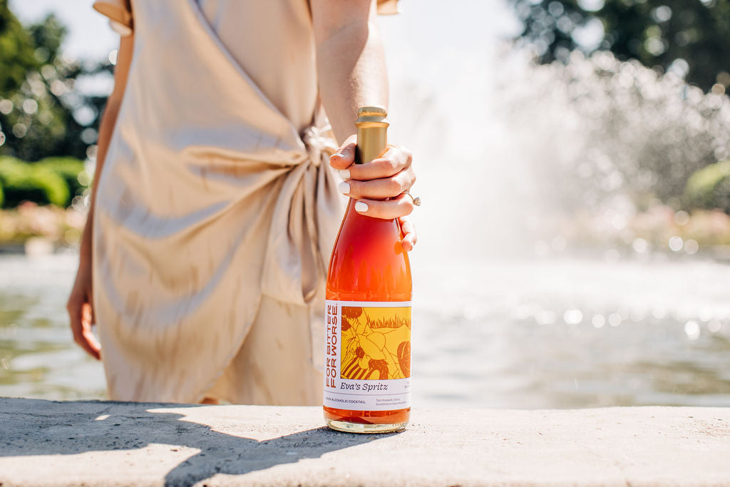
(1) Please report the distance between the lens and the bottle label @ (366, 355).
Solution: approx. 102.8 cm
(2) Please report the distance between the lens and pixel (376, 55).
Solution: approx. 123.8 cm
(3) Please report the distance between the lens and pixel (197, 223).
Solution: approx. 136.4 cm
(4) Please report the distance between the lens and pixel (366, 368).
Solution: approx. 102.9 cm
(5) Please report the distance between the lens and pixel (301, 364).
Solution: approx. 138.3 cm
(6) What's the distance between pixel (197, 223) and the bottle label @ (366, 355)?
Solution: approx. 41.8 cm
